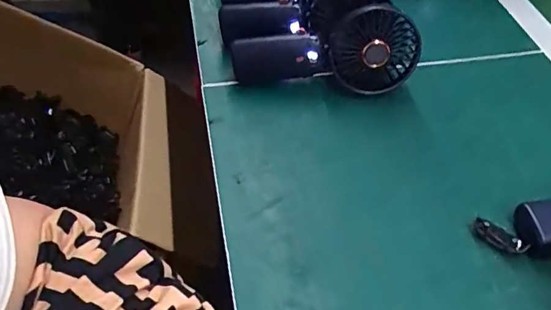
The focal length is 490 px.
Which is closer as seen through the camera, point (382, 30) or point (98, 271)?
point (98, 271)

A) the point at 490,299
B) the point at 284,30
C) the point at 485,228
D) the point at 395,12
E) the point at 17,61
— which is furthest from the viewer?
the point at 17,61

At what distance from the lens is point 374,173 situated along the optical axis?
0.473 metres

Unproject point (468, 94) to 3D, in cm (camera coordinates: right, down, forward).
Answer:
(20.6, -6.5, 51.9)

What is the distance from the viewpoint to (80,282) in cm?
28.5

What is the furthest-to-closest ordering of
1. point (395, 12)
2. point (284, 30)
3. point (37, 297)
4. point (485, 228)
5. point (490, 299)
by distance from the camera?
point (284, 30), point (395, 12), point (485, 228), point (490, 299), point (37, 297)

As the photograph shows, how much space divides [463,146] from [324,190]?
0.152 meters

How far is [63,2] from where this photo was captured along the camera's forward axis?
2329 mm

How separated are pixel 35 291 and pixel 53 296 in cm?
1.1

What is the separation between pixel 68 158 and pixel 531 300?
38.50 inches

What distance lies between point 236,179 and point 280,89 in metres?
0.136

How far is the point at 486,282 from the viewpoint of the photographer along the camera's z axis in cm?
38.3

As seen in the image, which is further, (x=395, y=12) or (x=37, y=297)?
(x=395, y=12)

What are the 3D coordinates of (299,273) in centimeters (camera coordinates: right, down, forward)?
(1.9, 9.4, 38.6)

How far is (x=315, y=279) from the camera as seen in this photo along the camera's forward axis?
0.382 m

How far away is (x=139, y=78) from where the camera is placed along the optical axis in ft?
3.658

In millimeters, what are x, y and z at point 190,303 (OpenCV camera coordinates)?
(-51, 88, 289)

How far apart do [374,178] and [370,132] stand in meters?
0.057

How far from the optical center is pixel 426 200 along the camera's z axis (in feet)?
1.455

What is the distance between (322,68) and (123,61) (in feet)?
2.252

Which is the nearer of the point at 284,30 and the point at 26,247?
the point at 26,247

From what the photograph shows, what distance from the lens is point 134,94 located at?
118.4cm

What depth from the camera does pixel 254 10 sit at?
578 millimetres
